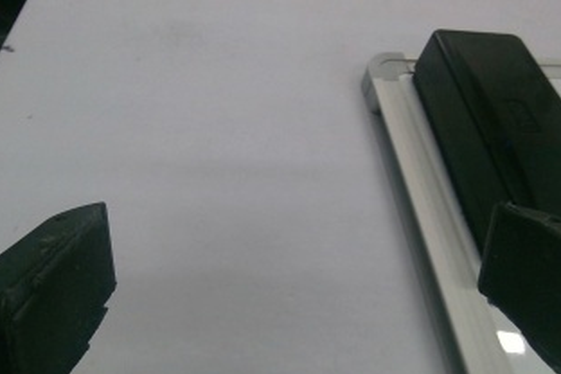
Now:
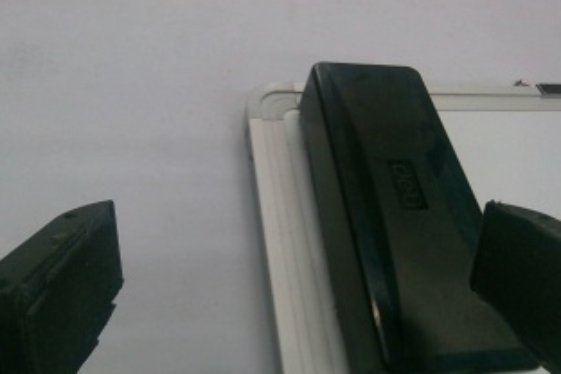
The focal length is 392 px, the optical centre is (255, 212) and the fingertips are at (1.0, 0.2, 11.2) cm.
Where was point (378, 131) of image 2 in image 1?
[493, 78]
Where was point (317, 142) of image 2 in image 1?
[440, 88]
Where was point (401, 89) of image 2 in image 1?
[508, 49]
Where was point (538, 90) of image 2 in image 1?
out of view
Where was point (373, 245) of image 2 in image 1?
[502, 156]
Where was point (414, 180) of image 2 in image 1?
[528, 113]
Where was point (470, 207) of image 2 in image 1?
out of view
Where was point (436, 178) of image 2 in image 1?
[546, 113]
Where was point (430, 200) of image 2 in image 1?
[543, 127]
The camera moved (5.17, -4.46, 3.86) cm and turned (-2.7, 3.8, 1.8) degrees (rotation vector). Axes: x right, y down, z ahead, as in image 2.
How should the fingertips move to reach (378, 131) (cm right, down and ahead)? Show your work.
In image 1: (493, 78)
Lens distortion: small
With the camera's turn undone = (493, 78) rotated by (2.7, -3.8, -1.8) degrees = (458, 55)
Disparity in x = 458 - 378 = 80 px
Pixels from centre = 458 - 255 = 203 px
Depth = (focal length · move right - pixels from centre · move ahead) / disparity = (392 · 5.17 - 203 · 3.86) / 80 = (2026.64 - 783.58) / 80 = 1243.06 / 80 = 15.5 cm
Right of the camera = (x - centre x) · depth / focal length = (378 - 255) · 15.5 / 392 = 4.9 cm
Down from the camera = (y - centre y) · depth / focal length = (131 - 212) · 15.5 / 392 = -3.2 cm
From the fingertips = (right, down, depth) - fingertips = (4.9, -3.2, 15.5) - (1.0, 0.2, 11.2) = (3.9, -3.4, 4.3) cm
Between the fingers? no
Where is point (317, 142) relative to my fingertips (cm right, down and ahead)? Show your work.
In image 1: (440, 88)
Lens distortion: small
With the camera's turn undone = (440, 88) rotated by (2.7, -3.8, -1.8) degrees = (408, 66)
Disparity in x = 408 - 317 = 91 px
Pixels from centre = 408 - 255 = 153 px
Depth = (focal length · move right - pixels from centre · move ahead) / disparity = (392 · 5.17 - 153 · 3.86) / 91 = (2026.64 - 590.58) / 91 = 1436.06 / 91 = 15.8 cm
Right of the camera = (x - centre x) · depth / focal length = (317 - 255) · 15.8 / 392 = 2.5 cm
Down from the camera = (y - centre y) · depth / focal length = (142 - 212) · 15.8 / 392 = -2.8 cm
From the fingertips = (right, down, depth) - fingertips = (2.5, -2.8, 15.8) - (1.0, 0.2, 11.2) = (1.5, -3.0, 4.6) cm
Between the fingers? no
